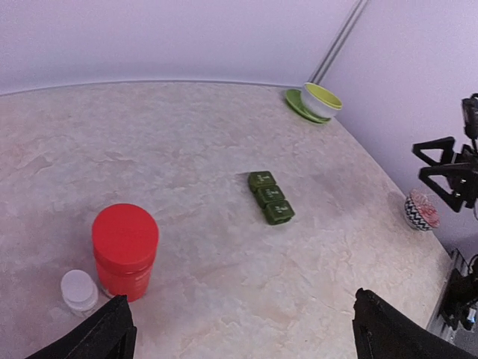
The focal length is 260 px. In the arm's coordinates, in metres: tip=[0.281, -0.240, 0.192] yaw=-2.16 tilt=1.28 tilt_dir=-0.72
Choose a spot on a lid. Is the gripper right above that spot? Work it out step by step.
Lid: pixel (125, 229)
Going straight down, the gripper lands at: (170, 356)
Gap right in the image ≈ -0.059 m
Gap up in the image ≈ 0.071 m
Image right, in the arm's axes = (cos(yaw), sin(yaw)) = (cos(-2.16), sin(-2.16)) = (-0.556, -0.831)
Image up, in the arm's axes = (-sin(yaw), cos(yaw)) = (0.831, -0.556)
Move = gap right × image right + gap up × image up = -0.059 × (-0.556, -0.831) + 0.071 × (0.831, -0.556) = (0.092, 0.010) m
New position = tip + move = (0.281, -0.240) + (0.092, 0.010) = (0.373, -0.230) m
Length of the move = √(0.092² + 0.010²) = 0.093 m
Lined up (within 0.02 m)? 0.093 ≥ 0.02, so no
